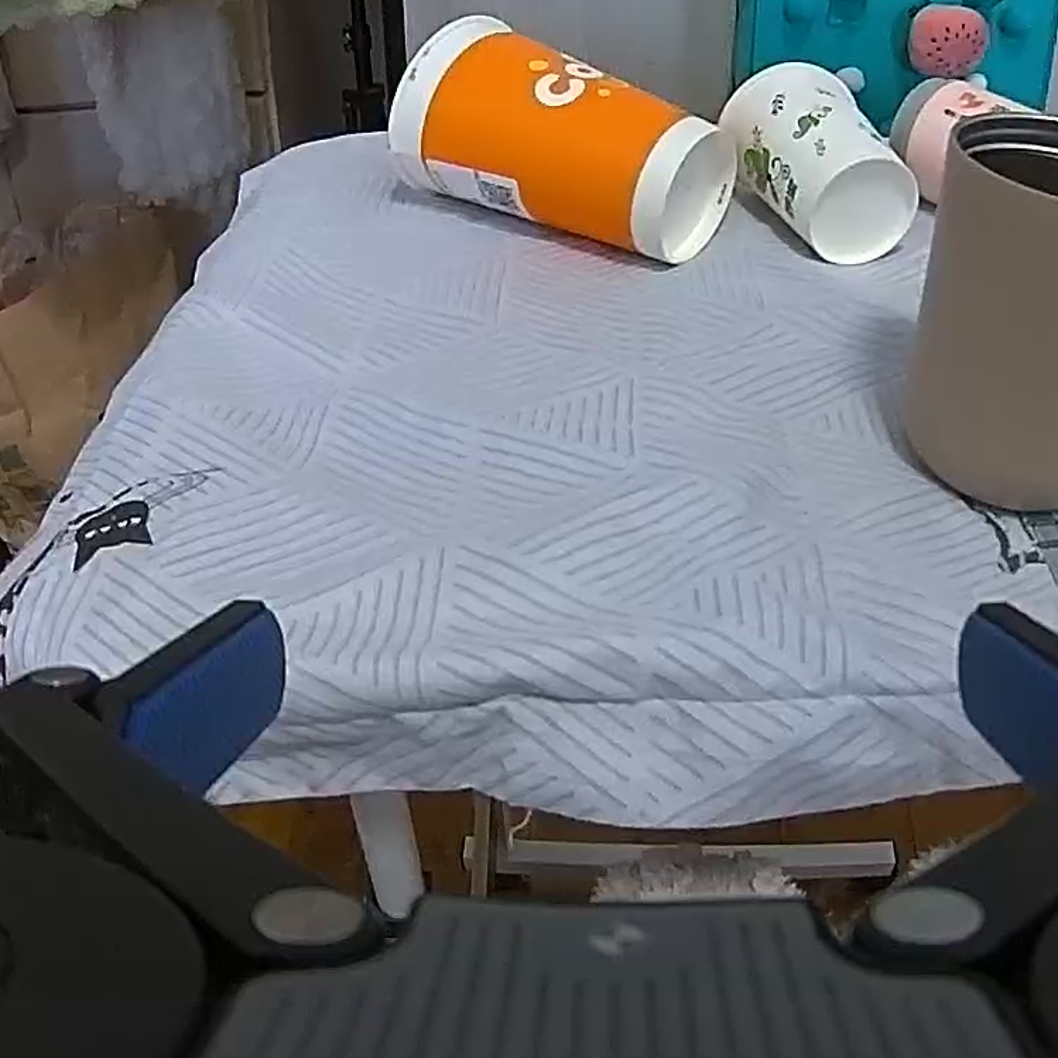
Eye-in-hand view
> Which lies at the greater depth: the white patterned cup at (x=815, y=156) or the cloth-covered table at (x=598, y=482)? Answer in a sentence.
Of the white patterned cup at (x=815, y=156) and the cloth-covered table at (x=598, y=482), the more distant from the viewpoint is the white patterned cup.
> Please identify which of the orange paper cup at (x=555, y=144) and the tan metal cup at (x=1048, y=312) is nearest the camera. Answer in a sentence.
Between the orange paper cup at (x=555, y=144) and the tan metal cup at (x=1048, y=312), the one that comes first in depth is the tan metal cup.
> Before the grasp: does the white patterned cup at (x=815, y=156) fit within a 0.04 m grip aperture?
no
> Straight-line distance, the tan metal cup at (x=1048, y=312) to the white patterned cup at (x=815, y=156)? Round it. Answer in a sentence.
The vector from the tan metal cup at (x=1048, y=312) to the white patterned cup at (x=815, y=156) has a length of 18 cm.
